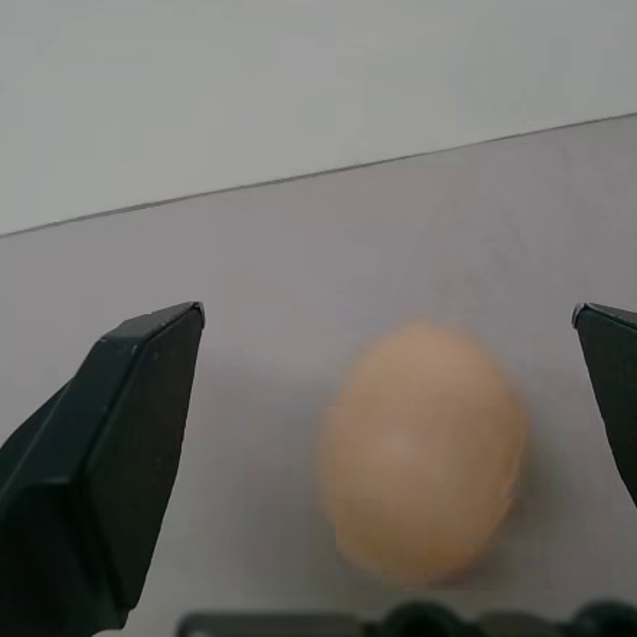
<question>Do you know how wide the loose egg is? A rough figure will do.</question>
<answer>Probably around 4 centimetres.</answer>
<question>What's the depth to the loose egg? A rough figure will do.</question>
<answer>10 centimetres or so.</answer>
